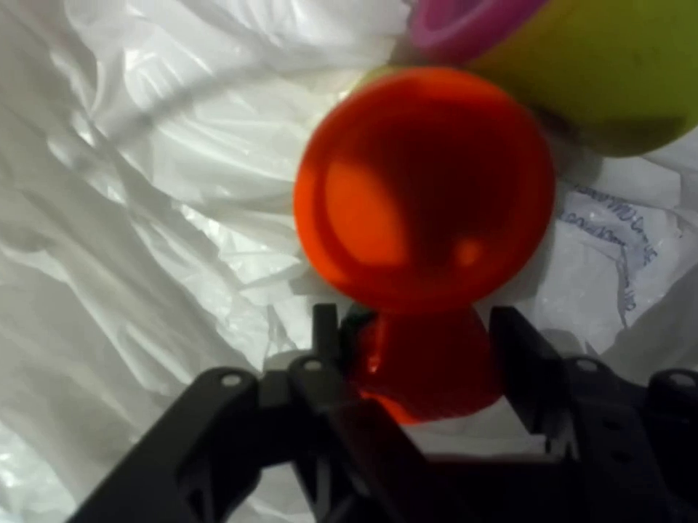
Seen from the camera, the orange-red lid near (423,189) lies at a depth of 4 inches.
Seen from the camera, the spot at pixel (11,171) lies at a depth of 5 inches.
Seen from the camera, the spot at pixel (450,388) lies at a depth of 5 inches.
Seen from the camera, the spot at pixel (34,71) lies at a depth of 5 inches.
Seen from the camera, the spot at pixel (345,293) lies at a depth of 4 inches.
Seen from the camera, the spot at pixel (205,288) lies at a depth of 7 inches.
